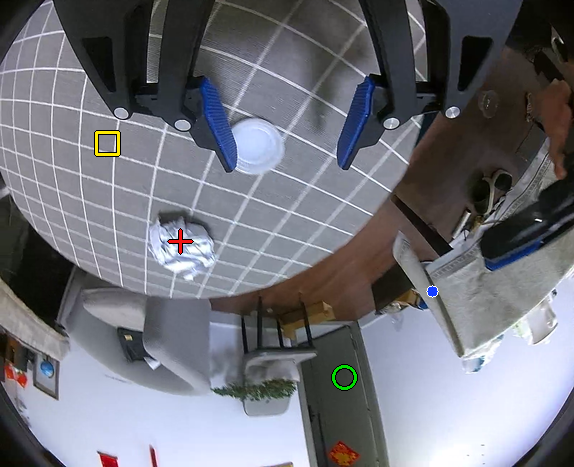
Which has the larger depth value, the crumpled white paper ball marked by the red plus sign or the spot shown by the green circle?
the spot shown by the green circle

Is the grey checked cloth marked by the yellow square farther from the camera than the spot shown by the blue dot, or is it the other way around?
the spot shown by the blue dot

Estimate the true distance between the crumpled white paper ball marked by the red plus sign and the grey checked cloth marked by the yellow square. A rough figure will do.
approx. 106 millimetres

